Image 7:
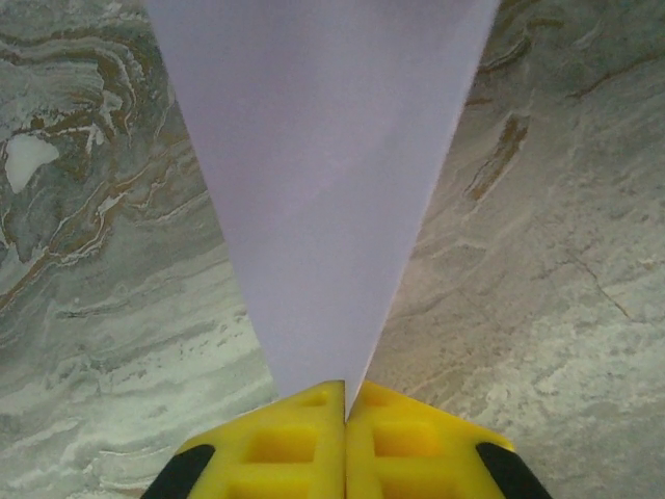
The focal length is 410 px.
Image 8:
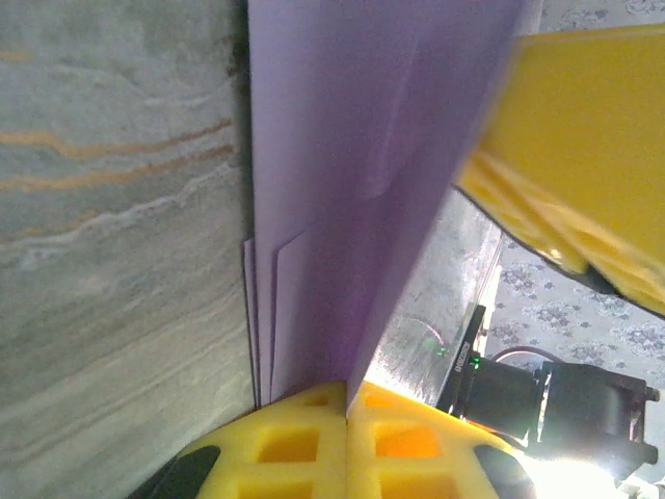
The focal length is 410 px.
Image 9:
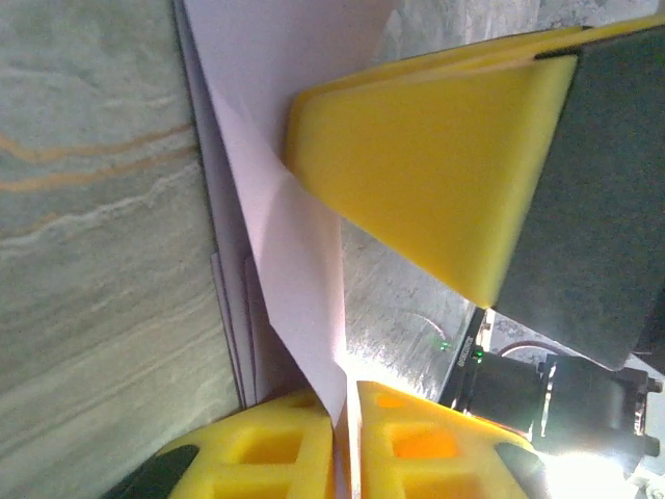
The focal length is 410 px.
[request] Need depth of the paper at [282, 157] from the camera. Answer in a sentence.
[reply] The z-distance from the camera to the paper at [282, 157] is 73 millimeters.
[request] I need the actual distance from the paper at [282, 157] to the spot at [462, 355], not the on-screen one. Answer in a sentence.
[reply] The direct distance between the paper at [282, 157] and the spot at [462, 355] works out to 357 millimeters.
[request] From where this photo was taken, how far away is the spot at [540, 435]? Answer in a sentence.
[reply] By my estimate, the spot at [540, 435] is 338 millimeters from the camera.
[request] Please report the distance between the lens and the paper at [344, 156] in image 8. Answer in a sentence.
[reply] The z-distance from the camera to the paper at [344, 156] in image 8 is 75 millimeters.
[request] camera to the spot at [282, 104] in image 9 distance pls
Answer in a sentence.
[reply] Seen from the camera, the spot at [282, 104] in image 9 lies at a depth of 72 millimeters.
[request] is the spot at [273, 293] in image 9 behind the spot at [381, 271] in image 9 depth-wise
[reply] no
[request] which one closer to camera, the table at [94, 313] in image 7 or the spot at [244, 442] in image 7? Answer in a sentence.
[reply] Looking at the table at [94, 313] in image 7 and the spot at [244, 442] in image 7, the camera sits closer to the spot at [244, 442] in image 7.
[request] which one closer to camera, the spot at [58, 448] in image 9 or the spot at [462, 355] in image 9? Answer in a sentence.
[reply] Between the spot at [58, 448] in image 9 and the spot at [462, 355] in image 9, the one more in the foreground is the spot at [58, 448] in image 9.
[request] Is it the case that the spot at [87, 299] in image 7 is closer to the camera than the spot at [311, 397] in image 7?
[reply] no
